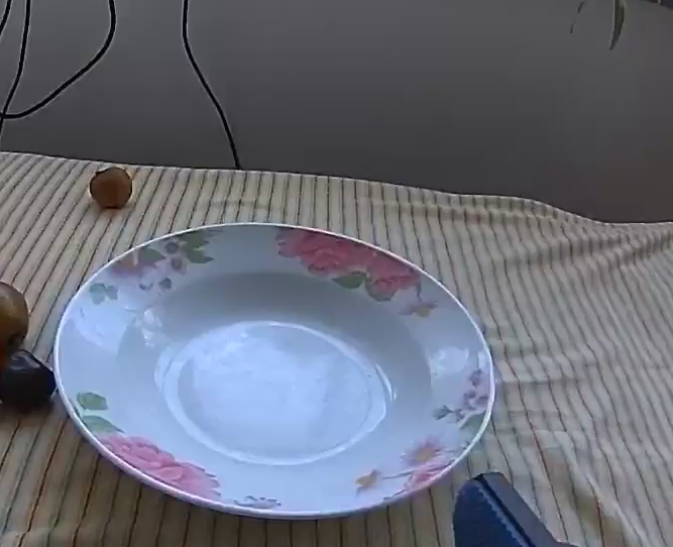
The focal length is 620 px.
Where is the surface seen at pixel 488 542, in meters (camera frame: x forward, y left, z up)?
(0.095, -0.027, -0.044)

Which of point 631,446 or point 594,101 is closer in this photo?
point 631,446

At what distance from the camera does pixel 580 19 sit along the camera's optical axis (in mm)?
512

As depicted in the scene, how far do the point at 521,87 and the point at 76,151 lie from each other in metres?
0.427

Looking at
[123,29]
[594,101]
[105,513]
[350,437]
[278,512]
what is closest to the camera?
[278,512]

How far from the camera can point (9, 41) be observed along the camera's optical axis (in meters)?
0.487

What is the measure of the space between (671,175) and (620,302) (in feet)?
1.042

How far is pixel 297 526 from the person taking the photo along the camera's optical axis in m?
0.208

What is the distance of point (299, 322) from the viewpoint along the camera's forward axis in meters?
0.294

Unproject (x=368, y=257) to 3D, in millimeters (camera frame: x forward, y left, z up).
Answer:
(310, -16, 8)

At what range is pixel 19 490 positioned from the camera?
0.638 feet

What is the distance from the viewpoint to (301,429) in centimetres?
24.3

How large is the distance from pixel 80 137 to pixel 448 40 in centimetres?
35.4

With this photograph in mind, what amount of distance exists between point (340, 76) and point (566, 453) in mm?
390

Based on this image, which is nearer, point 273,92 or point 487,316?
point 487,316

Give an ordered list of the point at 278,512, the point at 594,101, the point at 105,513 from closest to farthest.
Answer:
the point at 278,512, the point at 105,513, the point at 594,101

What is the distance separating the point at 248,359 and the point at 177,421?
0.049m

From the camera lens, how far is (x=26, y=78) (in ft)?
1.655

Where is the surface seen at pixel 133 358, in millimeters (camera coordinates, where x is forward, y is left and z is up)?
(247, 84, -35)

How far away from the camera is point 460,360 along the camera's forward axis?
0.848ft

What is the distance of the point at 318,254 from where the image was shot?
313 millimetres

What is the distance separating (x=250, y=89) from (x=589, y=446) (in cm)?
41.4
